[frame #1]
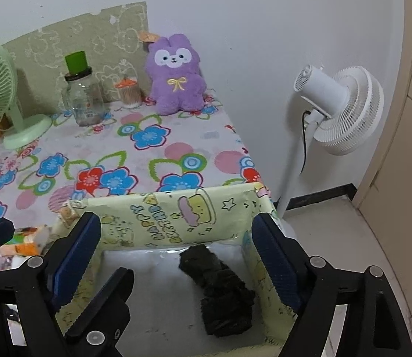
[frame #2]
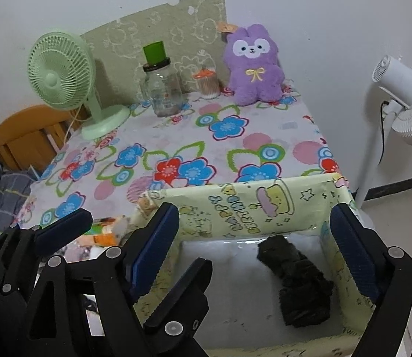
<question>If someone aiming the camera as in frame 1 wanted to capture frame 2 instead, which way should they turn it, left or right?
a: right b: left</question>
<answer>b</answer>
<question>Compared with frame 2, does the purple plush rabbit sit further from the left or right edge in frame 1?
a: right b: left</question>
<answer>a</answer>
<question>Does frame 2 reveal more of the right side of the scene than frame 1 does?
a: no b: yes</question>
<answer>a</answer>
